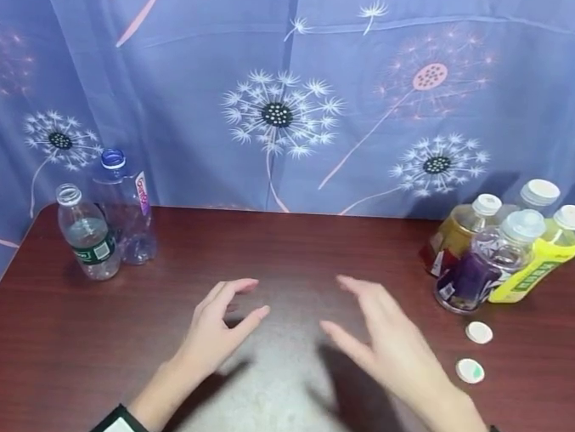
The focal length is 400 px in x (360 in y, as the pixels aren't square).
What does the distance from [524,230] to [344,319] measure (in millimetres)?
285

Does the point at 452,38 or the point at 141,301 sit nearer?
the point at 452,38

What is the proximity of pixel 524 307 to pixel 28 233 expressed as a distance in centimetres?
84.9

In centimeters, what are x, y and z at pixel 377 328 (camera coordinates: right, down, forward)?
(9.1, 12.9, 45.8)

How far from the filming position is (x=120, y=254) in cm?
69.1

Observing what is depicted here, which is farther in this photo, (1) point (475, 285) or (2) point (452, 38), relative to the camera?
(1) point (475, 285)

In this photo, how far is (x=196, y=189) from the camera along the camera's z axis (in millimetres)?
727

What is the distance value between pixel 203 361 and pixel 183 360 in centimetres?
2.3

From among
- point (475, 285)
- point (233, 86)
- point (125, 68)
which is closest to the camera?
point (125, 68)

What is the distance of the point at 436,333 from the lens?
26.07 inches

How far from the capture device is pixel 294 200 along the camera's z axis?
2.494 feet

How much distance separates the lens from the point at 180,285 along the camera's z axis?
2.223ft

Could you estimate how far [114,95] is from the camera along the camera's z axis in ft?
1.751

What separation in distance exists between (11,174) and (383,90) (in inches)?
23.93

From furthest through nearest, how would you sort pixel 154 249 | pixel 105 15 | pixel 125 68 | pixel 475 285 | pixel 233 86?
pixel 154 249, pixel 475 285, pixel 233 86, pixel 125 68, pixel 105 15

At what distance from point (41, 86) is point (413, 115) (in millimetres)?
541

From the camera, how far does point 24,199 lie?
2.224 feet

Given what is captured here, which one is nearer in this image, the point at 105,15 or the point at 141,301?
the point at 105,15

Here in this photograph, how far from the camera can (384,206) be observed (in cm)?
77.5

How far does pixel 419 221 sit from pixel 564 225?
28.1cm

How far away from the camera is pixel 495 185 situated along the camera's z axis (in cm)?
72.8

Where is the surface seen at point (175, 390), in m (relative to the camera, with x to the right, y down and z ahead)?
(-0.127, 0.215, 0.457)

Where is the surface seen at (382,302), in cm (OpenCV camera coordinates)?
(9.9, 10.2, 47.4)
